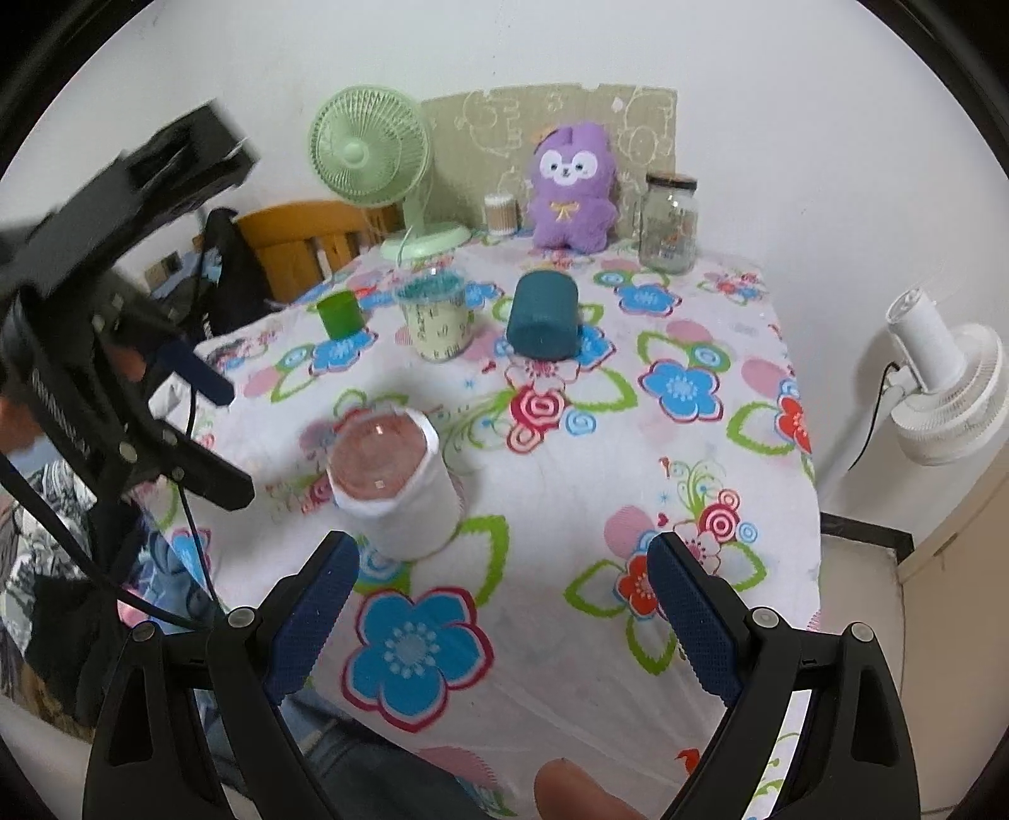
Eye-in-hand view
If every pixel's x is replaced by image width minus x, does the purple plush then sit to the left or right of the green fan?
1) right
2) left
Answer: 2
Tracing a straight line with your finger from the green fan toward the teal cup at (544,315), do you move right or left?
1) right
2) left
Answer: 1
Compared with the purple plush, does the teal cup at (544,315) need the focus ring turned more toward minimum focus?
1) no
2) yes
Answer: 2
